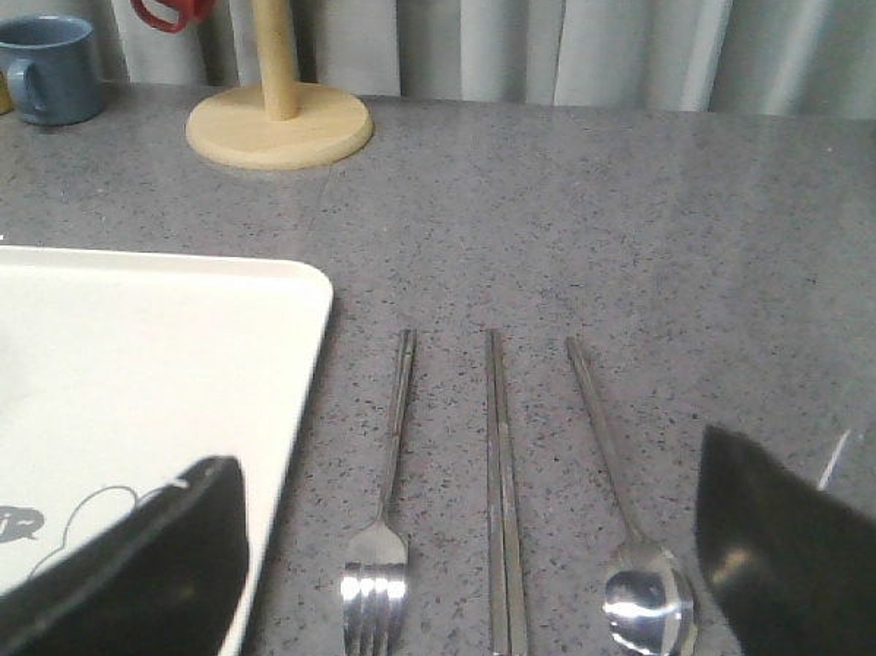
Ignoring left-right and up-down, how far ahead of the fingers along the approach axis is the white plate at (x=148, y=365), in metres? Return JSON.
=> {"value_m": 0.244}
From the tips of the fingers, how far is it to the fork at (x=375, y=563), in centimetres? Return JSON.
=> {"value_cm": 19.6}
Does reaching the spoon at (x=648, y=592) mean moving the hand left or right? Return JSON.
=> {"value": "right"}
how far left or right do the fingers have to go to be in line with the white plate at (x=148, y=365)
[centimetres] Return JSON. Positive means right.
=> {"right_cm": -16.9}
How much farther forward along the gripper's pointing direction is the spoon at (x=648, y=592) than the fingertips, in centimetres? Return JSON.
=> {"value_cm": 13.5}
